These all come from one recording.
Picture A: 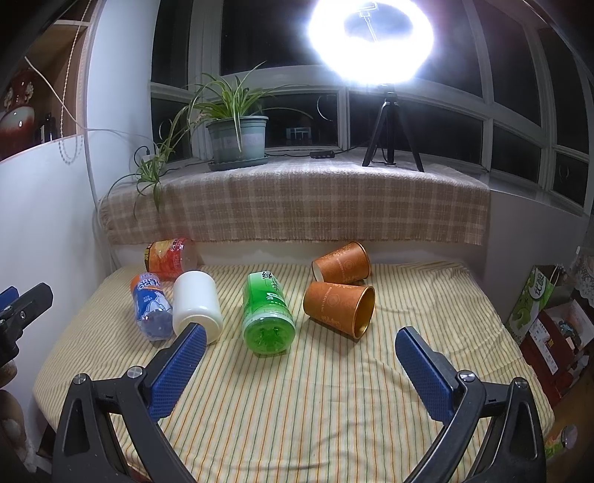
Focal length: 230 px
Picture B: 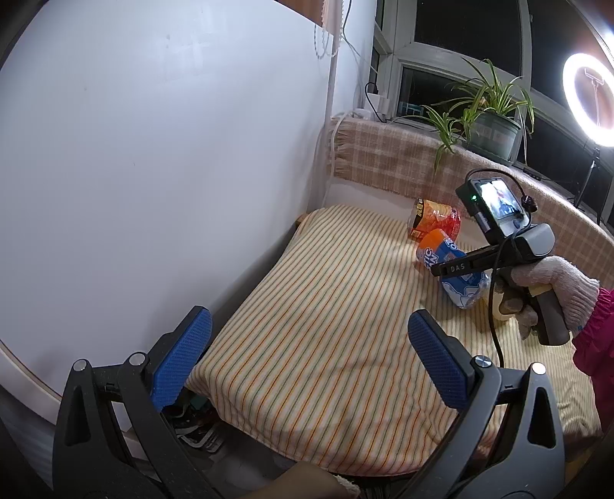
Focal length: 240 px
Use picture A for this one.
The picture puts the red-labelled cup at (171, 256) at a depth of 39.3cm.
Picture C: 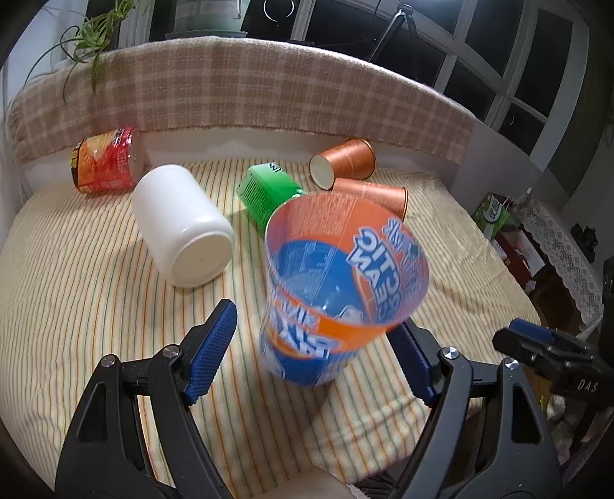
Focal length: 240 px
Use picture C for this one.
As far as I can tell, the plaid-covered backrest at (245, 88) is 25.9cm from the camera.
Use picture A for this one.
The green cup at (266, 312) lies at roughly 25.6cm from the camera.
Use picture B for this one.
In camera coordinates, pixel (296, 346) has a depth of 23.3cm.
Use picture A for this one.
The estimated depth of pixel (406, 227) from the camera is 40.0cm.
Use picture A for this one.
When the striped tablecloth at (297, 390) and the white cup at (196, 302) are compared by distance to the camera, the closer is the striped tablecloth.
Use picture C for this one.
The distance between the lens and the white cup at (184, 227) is 14.8cm.
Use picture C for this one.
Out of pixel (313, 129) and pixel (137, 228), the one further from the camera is pixel (313, 129).
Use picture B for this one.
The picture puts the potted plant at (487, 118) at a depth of 36.7cm.
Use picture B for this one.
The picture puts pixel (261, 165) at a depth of 33.3cm.
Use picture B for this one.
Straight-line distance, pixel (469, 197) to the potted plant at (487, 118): 37.1cm.
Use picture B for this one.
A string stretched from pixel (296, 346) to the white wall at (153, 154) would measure 23.7cm.
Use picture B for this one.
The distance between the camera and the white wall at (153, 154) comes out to 17.1cm.
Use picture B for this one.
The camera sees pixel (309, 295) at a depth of 29.6cm.
